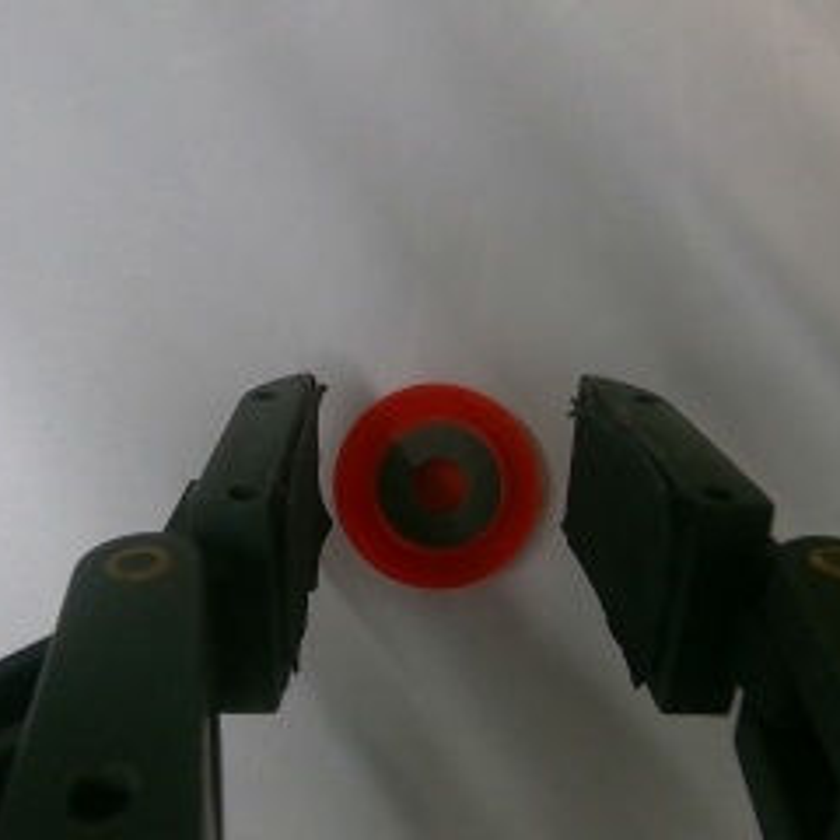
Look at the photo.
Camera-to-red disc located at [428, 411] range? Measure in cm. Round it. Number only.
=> 11
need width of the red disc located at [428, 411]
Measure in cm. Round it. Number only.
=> 3
